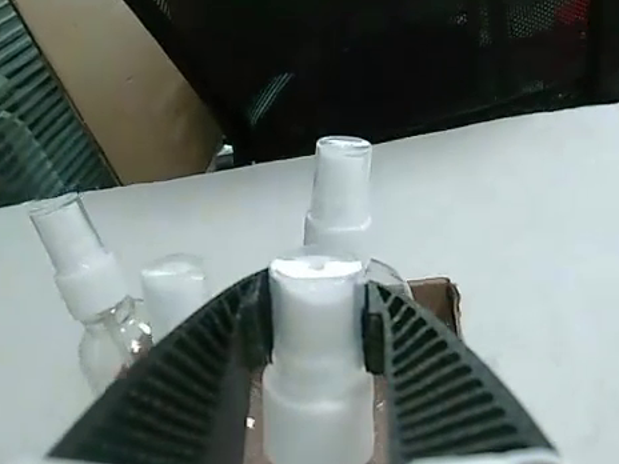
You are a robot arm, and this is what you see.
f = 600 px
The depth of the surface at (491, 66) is sixty-one centimetres.
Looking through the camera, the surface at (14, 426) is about forty-two centimetres away.
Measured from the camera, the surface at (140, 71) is one hundred twelve centimetres away.
